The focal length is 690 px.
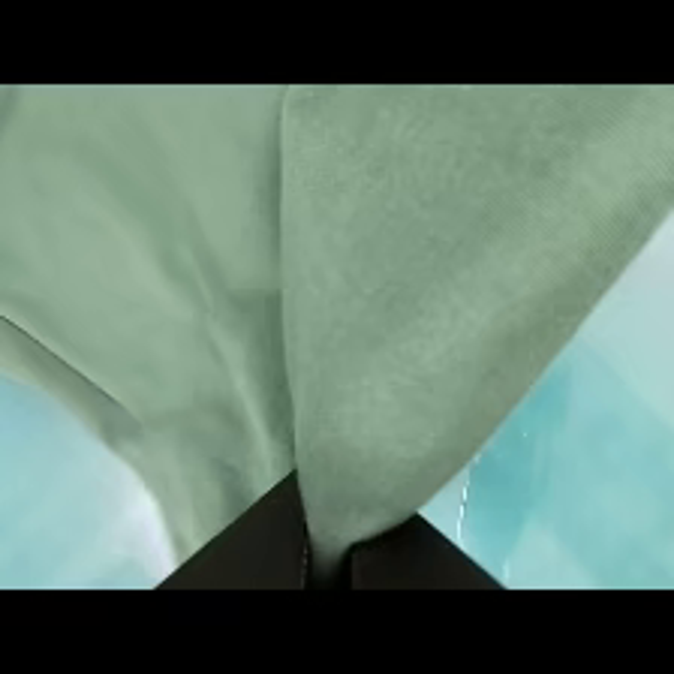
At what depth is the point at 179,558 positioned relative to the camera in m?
0.290

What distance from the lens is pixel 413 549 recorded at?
0.117m

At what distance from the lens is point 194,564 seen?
0.364 ft

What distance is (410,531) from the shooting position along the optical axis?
125 millimetres

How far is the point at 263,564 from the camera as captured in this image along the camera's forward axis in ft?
0.369

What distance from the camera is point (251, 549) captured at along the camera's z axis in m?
0.118

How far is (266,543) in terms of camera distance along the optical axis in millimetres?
120

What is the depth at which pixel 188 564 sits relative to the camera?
111 mm
